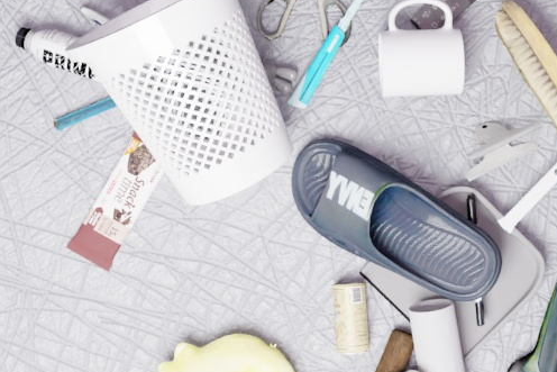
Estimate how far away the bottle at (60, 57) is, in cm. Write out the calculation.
Edge pixels: (15, 40), (92, 67)
Real size across the line of sight: about 9.3 cm
Size in pixels = sqrt((92 - 15)^2 + (67 - 40)^2) = 82 px
Focal length: about 1030 px
Depth = focal length * real size / size in pixels = 1030 * 9.3 / 82 = 116.8 cm
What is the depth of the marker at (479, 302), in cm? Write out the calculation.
Edge pixels: (470, 193), (480, 326)
Real size across the line of sight: about 15.2 cm
Size in pixels = sqrt((480 - 470)^2 + (326 - 193)^2) = 133 px
Depth = focal length * real size / size in pixels = 1030 * 15.2 / 133 = 117.7 cm
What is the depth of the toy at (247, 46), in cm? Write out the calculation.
Edge pixels: (216, 31), (295, 88)
Real size across the line of sight: about 11.2 cm
Size in pixels = sqrt((295 - 216)^2 + (88 - 31)^2) = 97 px
Depth = focal length * real size / size in pixels = 1030 * 11.2 / 97 = 118.9 cm
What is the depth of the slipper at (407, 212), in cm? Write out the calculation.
Edge pixels: (294, 164), (495, 285)
Real size across the line of sight: about 26.0 cm
Size in pixels = sqrt((495 - 294)^2 + (285 - 164)^2) = 235 px
Depth = focal length * real size / size in pixels = 1030 * 26.0 / 235 = 114.0 cm
